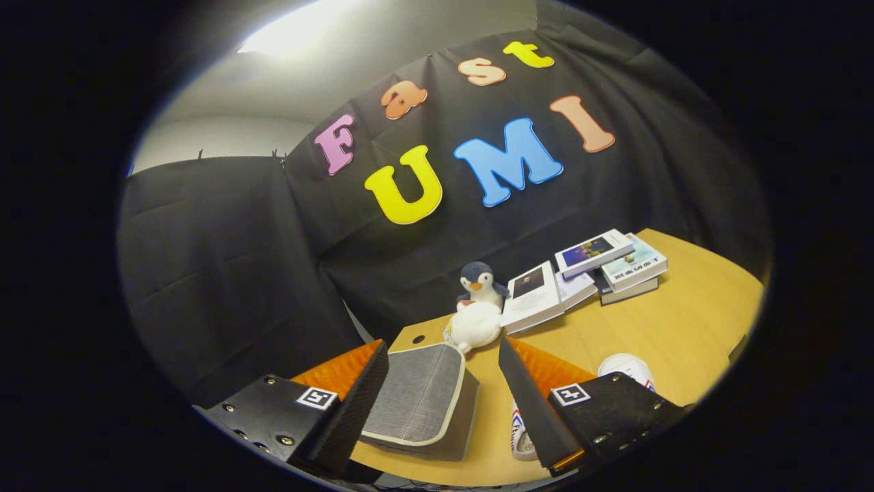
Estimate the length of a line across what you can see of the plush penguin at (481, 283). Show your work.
Actual size ~ 15.0 cm
Edge pixels: (460, 280), (506, 288)
Size in pixels = sqrt((506 - 460)**2 + (288 - 280)**2) = 47 px
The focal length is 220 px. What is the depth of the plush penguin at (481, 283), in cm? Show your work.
Depth = focal length * actual size / size in pixels = 220 * 15.0 / 47 = 70.2 cm
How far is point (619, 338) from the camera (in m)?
0.334
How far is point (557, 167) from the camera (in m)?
0.715
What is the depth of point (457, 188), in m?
0.863
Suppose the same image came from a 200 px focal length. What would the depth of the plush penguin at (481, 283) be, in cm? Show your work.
Depth = focal length * actual size / size in pixels = 200 * 15.0 / 47 = 63.8 cm
